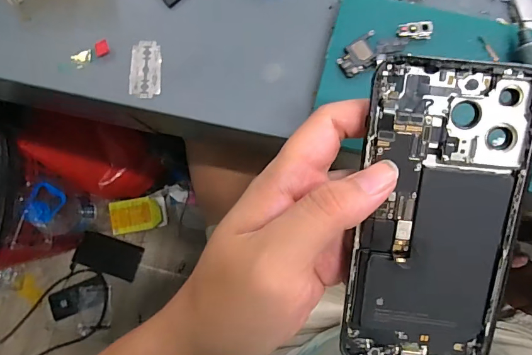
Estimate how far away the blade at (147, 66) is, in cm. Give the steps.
Edges: (146, 40), (144, 99)
Real span ≈ 4.2 cm
Apparent span = √((146 − 144)² + (99 − 40)²) = 59 px
Focal length ≈ 380 px
Depth = focal length × real span / apparent span = 380 × 4.2 / 59 = 27.1 cm
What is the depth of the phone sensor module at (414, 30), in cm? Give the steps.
Edges: (396, 29), (433, 29)
Real span ≈ 2.5 cm
Apparent span = 433 − 396 = 37 px
Depth = focal length × real span / apparent span = 380 × 2.5 / 37 = 25.7 cm
